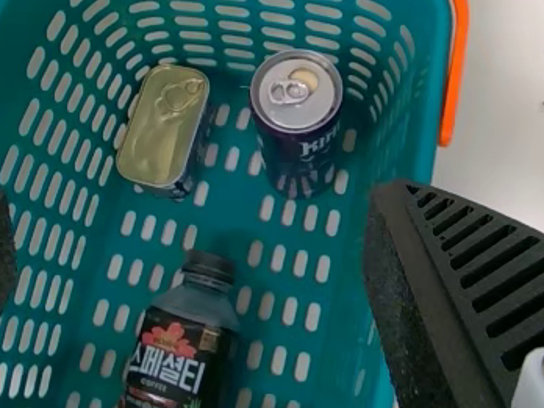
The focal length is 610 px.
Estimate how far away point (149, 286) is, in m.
0.493
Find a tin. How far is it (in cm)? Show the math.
Location: (161, 149)
Edge pixels: (149, 189), (188, 67)
Span in pixels = sqrt((188 - 149)^2 + (189 - 67)^2) = 128 px
True span ≈ 10.7 cm
Distance = focal length * true span / span in pixels = 610 * 10.7 / 128 = 51.0 cm
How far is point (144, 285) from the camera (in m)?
0.494
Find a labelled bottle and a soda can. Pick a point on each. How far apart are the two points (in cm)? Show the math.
Labelled bottle: at (175, 372), depth ≈ 40.1 cm
Soda can: at (297, 83), depth ≈ 36.7 cm
Gap across the image ≈ 20.2 cm
Depth gap = 40.1 - 36.7 = 3.4 cm
Total distance = sqrt(gap across the image^2 + depth gap^2) = sqrt(20.2^2 + 3.4^2) = 20.5 cm
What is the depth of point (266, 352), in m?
0.465
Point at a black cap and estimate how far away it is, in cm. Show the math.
Location: (210, 266)
Edge pixels: (186, 260), (233, 273)
Span in pixels = sqrt((233 - 186)^2 + (273 - 260)^2) = 49 px
True span ≈ 3.5 cm
Distance = focal length * true span / span in pixels = 610 * 3.5 / 49 = 43.6 cm
